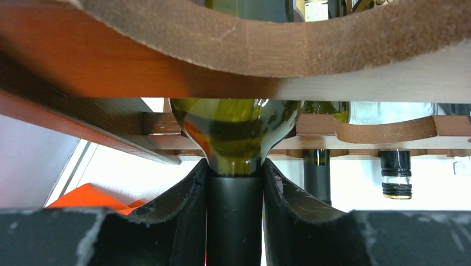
Please indicate whether the robot's gripper is to the left or right of the orange cloth at pixel (85, 196) in the image.
(A) left
(B) right
-> B
Taking the orange cloth at pixel (85, 196) as the reference, is the wine bottle at pixel (236, 127) farther or closer from the camera's point of view?
(A) closer
(B) farther
-> A
Taking the wine bottle at pixel (236, 127) as reference, does the orange cloth at pixel (85, 196) lie to the right or left of it in the picture?
(A) left
(B) right
-> A
